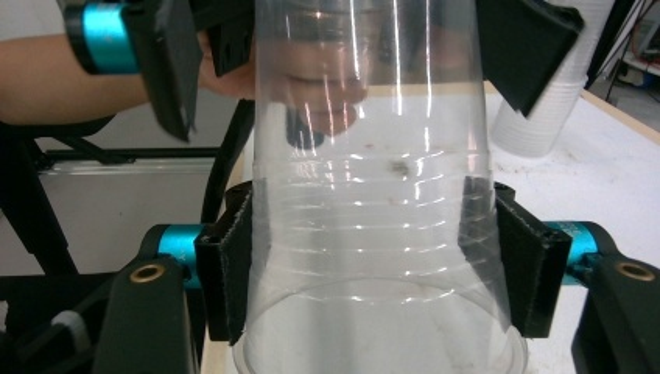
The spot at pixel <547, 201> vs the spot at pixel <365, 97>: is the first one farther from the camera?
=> yes
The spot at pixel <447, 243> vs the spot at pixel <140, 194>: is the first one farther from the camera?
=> no
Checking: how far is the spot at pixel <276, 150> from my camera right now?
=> 6.9 centimetres
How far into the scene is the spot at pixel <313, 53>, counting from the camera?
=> 6.5 centimetres
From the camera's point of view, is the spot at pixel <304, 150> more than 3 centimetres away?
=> yes
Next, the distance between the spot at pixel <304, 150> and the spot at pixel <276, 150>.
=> 0.6 centimetres
